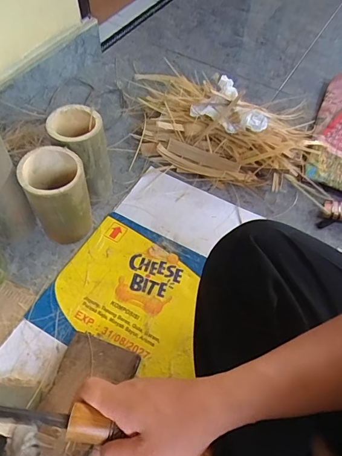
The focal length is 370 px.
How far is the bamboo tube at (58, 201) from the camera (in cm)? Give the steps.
Endpoints: (36, 148), (82, 239)
Physical span ≈ 17.9 cm
Span in pixels = √((82 − 36)² + (239 − 148)²) = 102 px
Depth = focal length × physical span / span in pixels = 370 × 17.9 / 102 = 64.9 cm
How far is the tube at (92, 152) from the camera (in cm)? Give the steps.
Endpoints: (54, 110), (110, 193)
Physical span ≈ 19.3 cm
Span in pixels = √((110 − 54)² + (193 − 110)²) = 100 px
Depth = focal length × physical span / span in pixels = 370 × 19.3 / 100 = 71.4 cm
